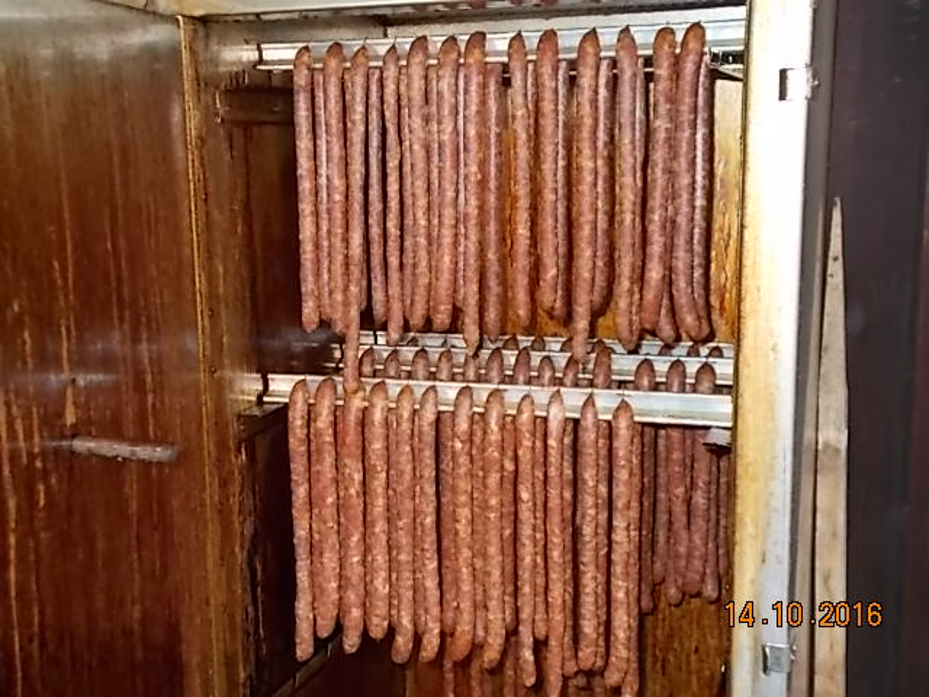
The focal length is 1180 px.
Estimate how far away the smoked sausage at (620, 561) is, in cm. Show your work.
Edges: (624, 402), (616, 687)
Real size ≈ 37.1 cm
Size in the image = √((624 - 616)² + (687 - 402)²) = 285 px
Depth = focal length × real size / size in the image = 1180 × 37.1 / 285 = 153.6 cm
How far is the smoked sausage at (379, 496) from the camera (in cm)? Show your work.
Edges: (377, 383), (377, 638)
Real size ≈ 35.6 cm
Size in the image = 638 - 383 = 255 px
Depth = focal length × real size / size in the image = 1180 × 35.6 / 255 = 164.7 cm
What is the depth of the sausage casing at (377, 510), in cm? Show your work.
Edges: (377, 383), (377, 638)
Real size ≈ 35.7 cm
Size in the image = 638 - 383 = 255 px
Depth = focal length × real size / size in the image = 1180 × 35.7 / 255 = 165.2 cm
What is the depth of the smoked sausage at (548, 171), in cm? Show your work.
Edges: (546, 30), (546, 314)
Real size ≈ 35.9 cm
Size in the image = 314 - 30 = 284 px
Depth = focal length × real size / size in the image = 1180 × 35.9 / 284 = 149.2 cm
